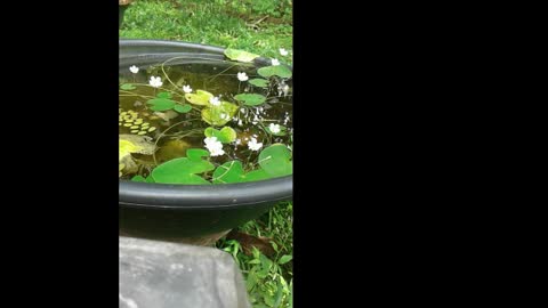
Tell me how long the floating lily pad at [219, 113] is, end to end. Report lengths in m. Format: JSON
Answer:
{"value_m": 0.09}
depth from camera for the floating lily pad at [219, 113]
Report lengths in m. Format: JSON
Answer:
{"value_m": 2.30}
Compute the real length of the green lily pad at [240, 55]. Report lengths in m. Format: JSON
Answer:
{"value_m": 0.10}
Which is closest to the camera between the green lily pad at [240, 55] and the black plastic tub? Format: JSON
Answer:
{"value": "black plastic tub"}
